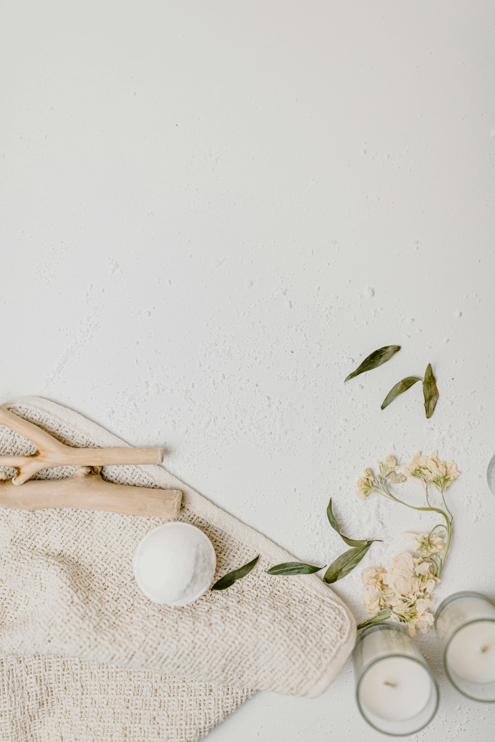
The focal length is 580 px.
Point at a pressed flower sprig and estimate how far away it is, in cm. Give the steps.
Location: (430, 547)
Opposite edges: (401, 622), (419, 452)
Span in pixels = sqrt((419 - 401)^2 + (622 - 452)^2) = 171 px
True span ≈ 13.7 cm
Distance from the camera = focal length * true span / span in pixels = 580 * 13.7 / 171 = 46.5 cm
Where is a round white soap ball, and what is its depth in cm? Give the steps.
Location: (174, 564)
Opposite edges: (147, 597), (201, 530)
Span in pixels = sqrt((201 - 147)^2 + (597 - 530)^2) = 86 px
True span ≈ 6.5 cm
Distance from the camera = focal length * true span / span in pixels = 580 * 6.5 / 86 = 43.8 cm
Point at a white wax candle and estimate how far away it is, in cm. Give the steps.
Location: (395, 688)
Opposite edges: (359, 694), (430, 683)
Span in pixels = sqrt((430 - 359)^2 + (694 - 683)^2) = 72 px
True span ≈ 5.3 cm
Distance from the camera = focal length * true span / span in pixels = 580 * 5.3 / 72 = 42.7 cm
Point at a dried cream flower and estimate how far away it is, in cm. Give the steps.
Location: (401, 591)
Opposite edges: (368, 567), (432, 616)
Span in pixels = sqrt((432 - 368)^2 + (616 - 567)^2) = 81 px
True span ≈ 6.4 cm
Distance from the camera = focal length * true span / span in pixels = 580 * 6.4 / 81 = 45.8 cm
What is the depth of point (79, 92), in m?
0.48
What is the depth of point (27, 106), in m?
0.49
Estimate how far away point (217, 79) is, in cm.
47.0
